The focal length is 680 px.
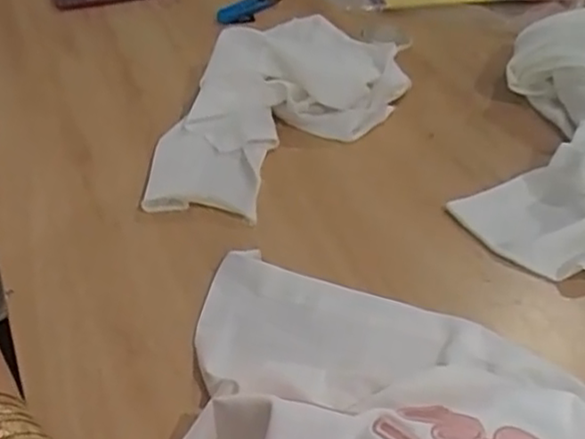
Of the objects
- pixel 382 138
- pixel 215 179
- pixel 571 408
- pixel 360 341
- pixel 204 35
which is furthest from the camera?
pixel 204 35

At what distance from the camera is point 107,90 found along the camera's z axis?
2.541ft

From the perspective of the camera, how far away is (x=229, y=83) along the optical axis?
705 mm

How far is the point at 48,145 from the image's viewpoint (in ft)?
2.247

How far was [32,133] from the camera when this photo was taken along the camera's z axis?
0.697m

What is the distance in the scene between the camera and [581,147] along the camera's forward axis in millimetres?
616

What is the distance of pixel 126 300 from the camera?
538 millimetres

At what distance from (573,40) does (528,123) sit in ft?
0.313

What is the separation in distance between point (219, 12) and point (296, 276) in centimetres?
48.9

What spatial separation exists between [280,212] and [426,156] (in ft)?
0.547

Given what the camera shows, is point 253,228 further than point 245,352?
Yes

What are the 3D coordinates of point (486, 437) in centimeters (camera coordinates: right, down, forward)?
(10.9, 12.3, 38.8)

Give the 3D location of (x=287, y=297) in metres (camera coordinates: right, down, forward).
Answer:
(-0.004, 0.062, 0.541)

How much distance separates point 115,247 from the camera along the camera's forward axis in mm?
584

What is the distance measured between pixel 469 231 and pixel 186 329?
0.876 feet

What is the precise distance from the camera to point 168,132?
68.7cm

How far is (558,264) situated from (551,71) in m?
0.248

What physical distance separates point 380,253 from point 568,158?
0.623ft

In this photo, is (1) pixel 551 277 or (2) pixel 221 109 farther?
(2) pixel 221 109

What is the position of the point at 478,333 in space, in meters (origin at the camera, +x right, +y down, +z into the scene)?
(0.143, 0.087, 0.527)

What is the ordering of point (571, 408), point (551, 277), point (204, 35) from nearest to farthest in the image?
1. point (571, 408)
2. point (551, 277)
3. point (204, 35)

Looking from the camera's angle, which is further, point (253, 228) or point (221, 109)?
point (221, 109)

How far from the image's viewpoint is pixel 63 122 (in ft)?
2.250
